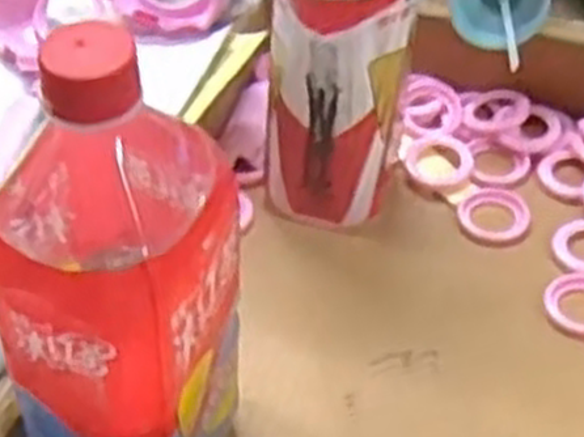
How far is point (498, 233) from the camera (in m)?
0.549
